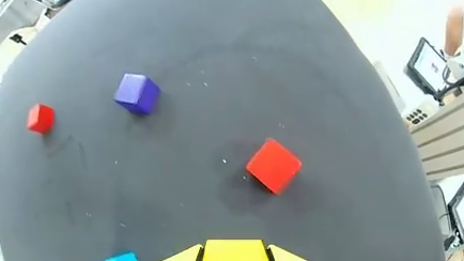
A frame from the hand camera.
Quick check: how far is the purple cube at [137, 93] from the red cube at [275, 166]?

~14.1 centimetres

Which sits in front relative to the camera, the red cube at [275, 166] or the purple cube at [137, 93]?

the red cube

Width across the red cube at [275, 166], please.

~3.3 centimetres

